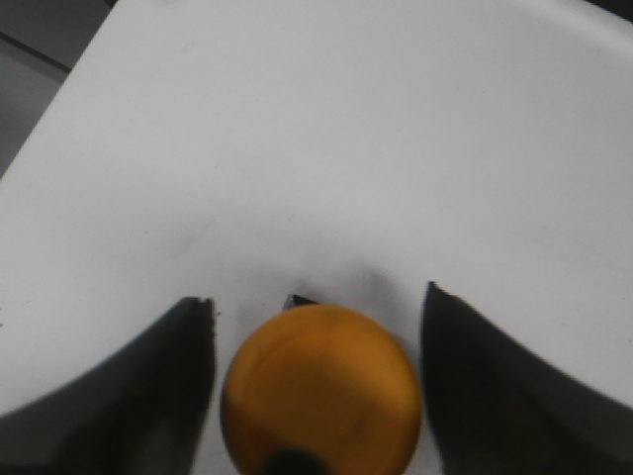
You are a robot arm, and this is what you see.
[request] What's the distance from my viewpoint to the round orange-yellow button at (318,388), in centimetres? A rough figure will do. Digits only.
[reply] 9
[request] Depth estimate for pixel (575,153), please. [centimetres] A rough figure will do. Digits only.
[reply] 18
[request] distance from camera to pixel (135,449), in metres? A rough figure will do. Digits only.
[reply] 0.08
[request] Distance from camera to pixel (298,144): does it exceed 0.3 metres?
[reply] Nope
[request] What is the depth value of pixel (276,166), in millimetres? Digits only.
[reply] 175
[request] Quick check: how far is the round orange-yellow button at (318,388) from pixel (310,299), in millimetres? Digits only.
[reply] 76
